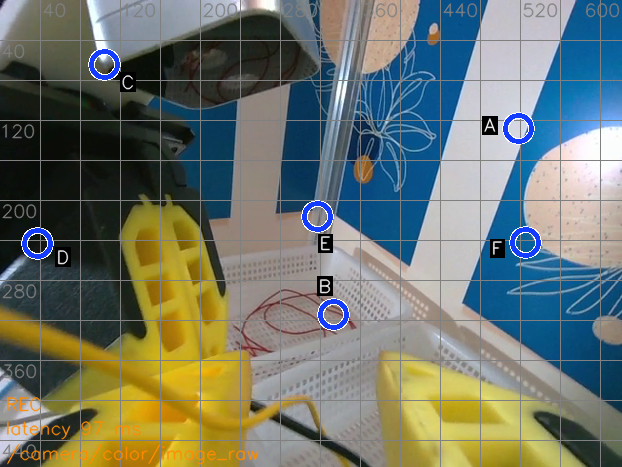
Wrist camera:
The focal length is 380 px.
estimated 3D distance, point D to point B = 68.9 cm
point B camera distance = 75.4 cm
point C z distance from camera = 7.8 cm
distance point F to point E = 48.1 cm
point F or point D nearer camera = point D
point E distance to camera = 91.9 cm
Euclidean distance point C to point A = 57.1 cm
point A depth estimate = 52.8 cm
